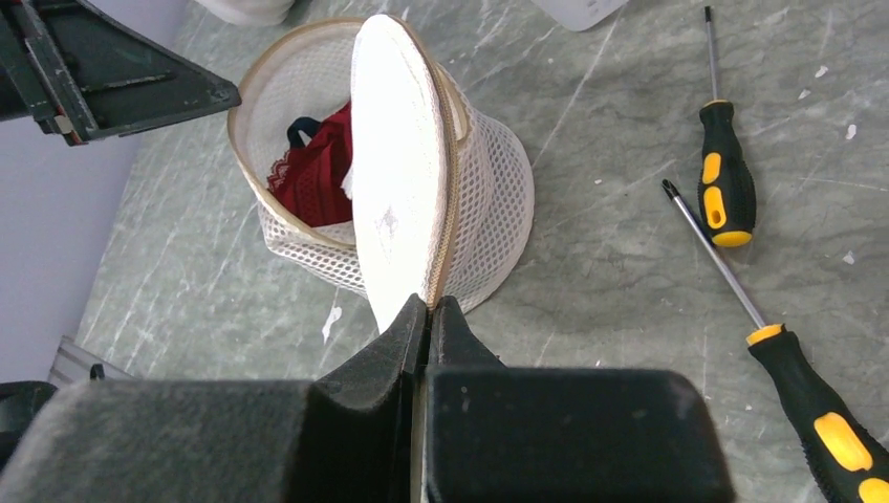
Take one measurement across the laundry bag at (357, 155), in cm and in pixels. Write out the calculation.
Physical size ≈ 21.4 cm
Opposite edges: (260, 57), (491, 292)
Apparent size = √((491 - 260)² + (292 - 57)²) = 330 px
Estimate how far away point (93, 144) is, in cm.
66.5
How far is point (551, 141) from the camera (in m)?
0.322
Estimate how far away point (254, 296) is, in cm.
45.7
